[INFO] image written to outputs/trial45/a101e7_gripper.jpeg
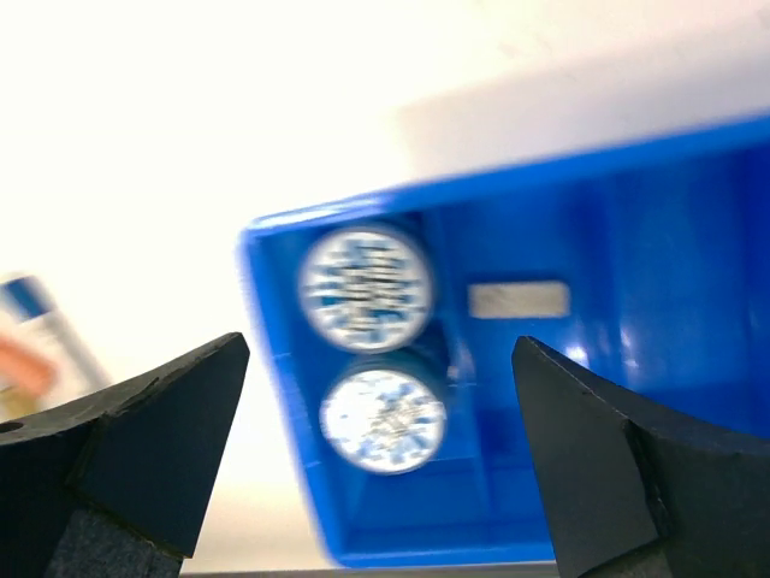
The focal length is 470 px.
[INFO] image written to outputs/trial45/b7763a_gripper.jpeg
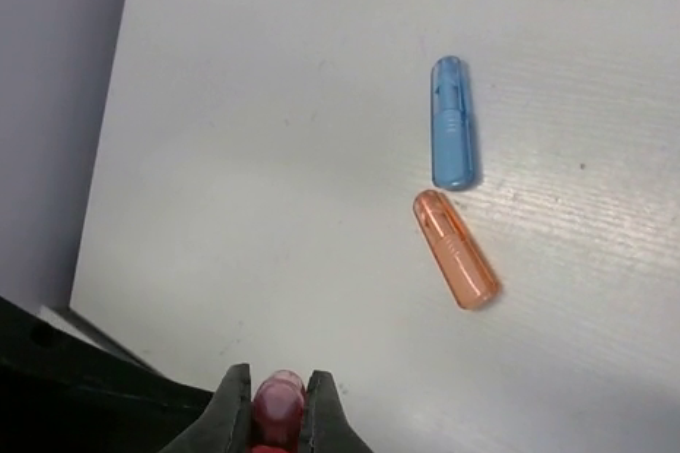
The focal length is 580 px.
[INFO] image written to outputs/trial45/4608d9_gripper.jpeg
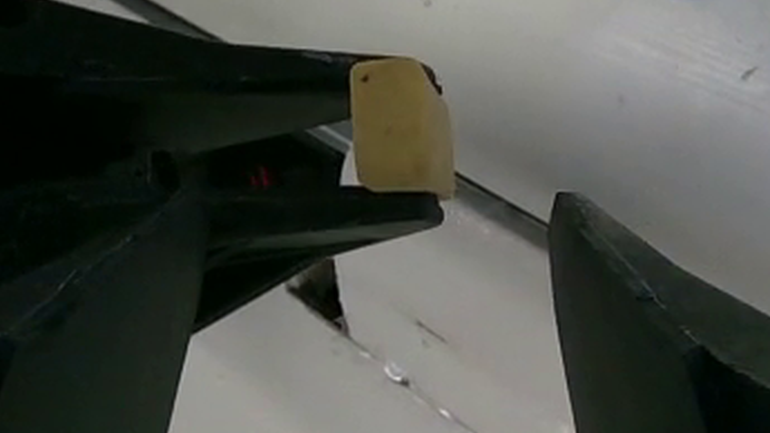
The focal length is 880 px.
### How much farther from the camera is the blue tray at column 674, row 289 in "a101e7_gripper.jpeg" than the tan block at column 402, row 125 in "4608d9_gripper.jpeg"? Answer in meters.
0.113 m

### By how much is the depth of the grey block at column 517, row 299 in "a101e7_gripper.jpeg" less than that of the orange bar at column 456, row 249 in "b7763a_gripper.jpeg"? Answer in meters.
0.089 m

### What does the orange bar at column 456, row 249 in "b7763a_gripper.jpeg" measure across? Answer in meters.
0.026 m

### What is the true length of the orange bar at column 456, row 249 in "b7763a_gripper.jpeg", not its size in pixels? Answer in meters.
0.086 m

